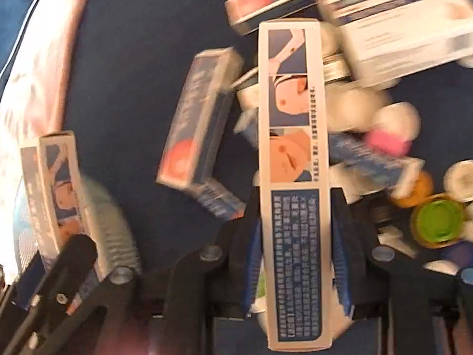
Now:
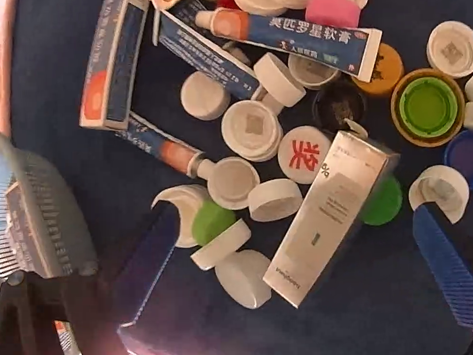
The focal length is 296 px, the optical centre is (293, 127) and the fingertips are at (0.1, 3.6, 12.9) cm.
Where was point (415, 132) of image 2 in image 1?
[424, 237]
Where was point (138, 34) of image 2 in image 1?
[221, 117]
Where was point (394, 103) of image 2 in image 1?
[413, 216]
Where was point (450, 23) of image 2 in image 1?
[470, 160]
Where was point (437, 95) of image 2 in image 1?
[446, 213]
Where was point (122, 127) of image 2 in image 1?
[197, 191]
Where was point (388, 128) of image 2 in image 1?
[408, 232]
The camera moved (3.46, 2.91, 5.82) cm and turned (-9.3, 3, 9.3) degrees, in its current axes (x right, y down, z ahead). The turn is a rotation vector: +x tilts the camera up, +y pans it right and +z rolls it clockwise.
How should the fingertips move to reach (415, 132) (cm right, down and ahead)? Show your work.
Match in image 1: (424, 237)
Lens distortion: too large to triangulate
Depth ≈ 13.8 cm
Right of the camera ≈ 6.1 cm
Down from the camera ≈ 0.2 cm
From the fingertips = (right, down, depth) − fingertips = (6.1, 0.2, 13.8) − (0.1, 3.6, 12.9) = (6.0, -3.4, 0.9) cm
If I closed now, would that point be between the fingertips? no
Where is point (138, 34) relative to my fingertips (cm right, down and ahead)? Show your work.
Match in image 1: (221, 117)
Lens distortion: too large to triangulate
Depth ≈ 19.3 cm
Right of the camera ≈ -11.7 cm
Down from the camera ≈ -7.0 cm
From the fingertips = (right, down, depth) − fingertips = (-11.7, -7.0, 19.3) − (0.1, 3.6, 12.9) = (-11.8, -10.6, 6.4) cm
If I closed now, would that point be between the fingertips? no
